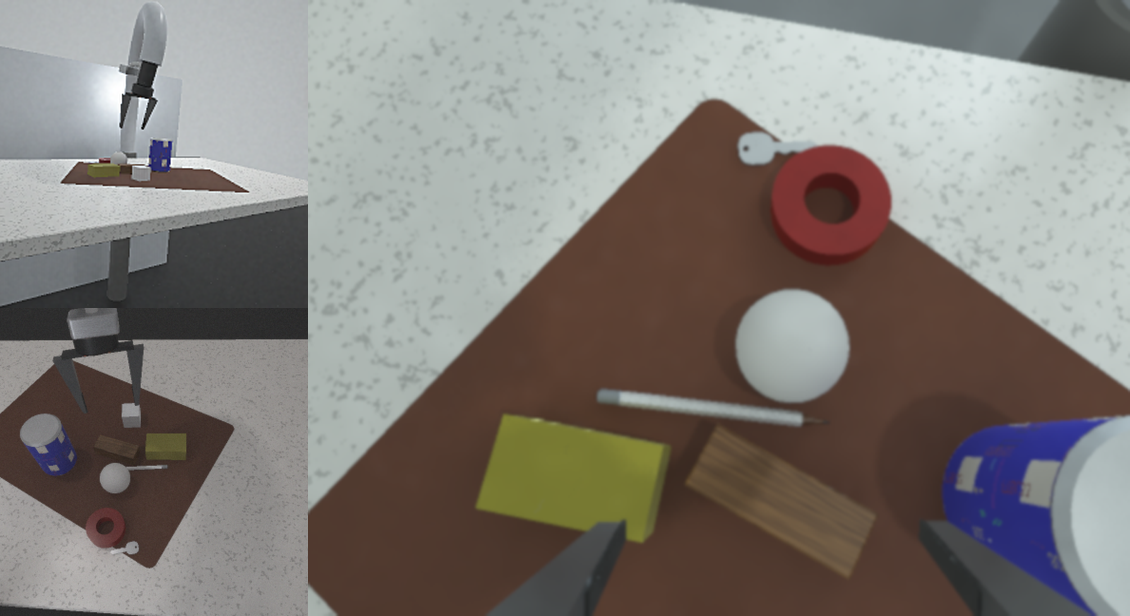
Q1. What is the distance between the camera and the pencil at (707, 408)? Answer in meters.
A1. 0.285 meters

Q2. Depth reading at the key at (767, 149)? Answer in meters.
A2. 0.326 meters

Q3. How far away from the viewer does the ball at (791, 345) sit? Answer in meters.
A3. 0.241 meters

Q4. Tell me whether point (1054, 561) is closer to the camera than the block at (783, 500).
A4. Yes

Q5. How much distance separates the camera from the can at (1118, 514)? Answer in meters.
A5. 0.168 meters

Q6. Please estimate how far the can at (1118, 514) lies from the ball at (791, 345). Answer in meters.
A6. 0.132 meters

